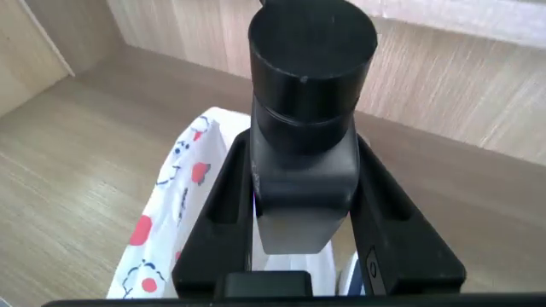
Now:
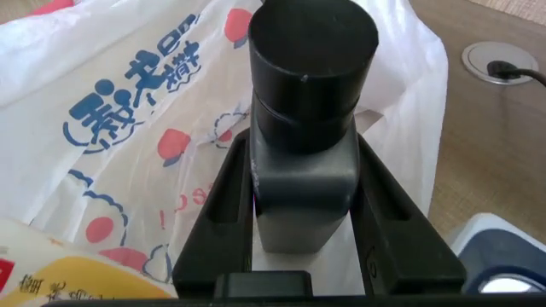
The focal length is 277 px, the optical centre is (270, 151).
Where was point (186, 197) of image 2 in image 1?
hidden
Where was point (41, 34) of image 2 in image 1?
[152, 249]
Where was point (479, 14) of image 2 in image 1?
hidden
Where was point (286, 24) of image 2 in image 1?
on the gripper
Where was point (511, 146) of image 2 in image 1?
hidden
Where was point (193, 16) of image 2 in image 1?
[187, 187]
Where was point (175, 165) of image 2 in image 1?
hidden
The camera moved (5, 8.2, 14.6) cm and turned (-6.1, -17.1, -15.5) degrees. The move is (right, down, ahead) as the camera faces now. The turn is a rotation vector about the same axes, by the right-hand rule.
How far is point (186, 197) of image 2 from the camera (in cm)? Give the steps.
In image 1: hidden, so can't triangulate
Depth by eye ~ 20.0 cm
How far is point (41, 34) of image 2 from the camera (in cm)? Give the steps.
In image 1: (152, 249)
Lens distortion: small
Without the rotation = (152, 249) rotated by (6.1, 17.1, 15.5) degrees = (227, 190)
Shift in x = 227 - 41 = 186 px
Pixels from centre = 227 - 270 = -43 px
Depth = (focal length * move right - pixels from centre * move ahead) / shift = (277 * 5 - (-43) * 14.6) / 186 = (1385 - (-627.8)) / 186 = 2012.8 / 186 = 10.8 cm
